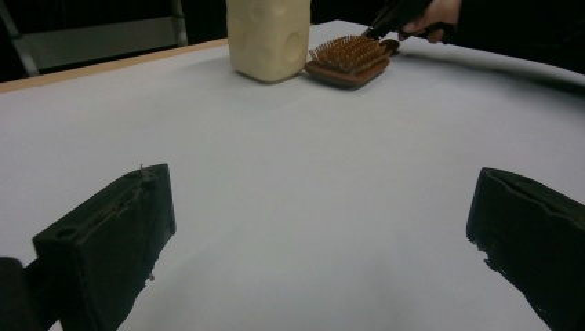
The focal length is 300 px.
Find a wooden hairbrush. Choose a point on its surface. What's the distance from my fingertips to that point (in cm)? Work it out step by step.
Where the fingertips would meet: at (318, 185), depth ≈ 11.4 cm
Wooden hairbrush: at (349, 59), depth ≈ 37.0 cm
Forward = object depth − fingertip depth = 37.0 − 11.4 = 25.6 cm
Right of the fingertips ≈ 6.1 cm
Down from the fingertips ≈ -13.8 cm
Total distance = √(forward² + right² + down²) = √(25.6² + 6.1² + (-13.8)²) = 29.7 cm
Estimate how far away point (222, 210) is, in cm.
19.8
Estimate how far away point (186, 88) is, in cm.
35.2
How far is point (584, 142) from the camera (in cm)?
29.8
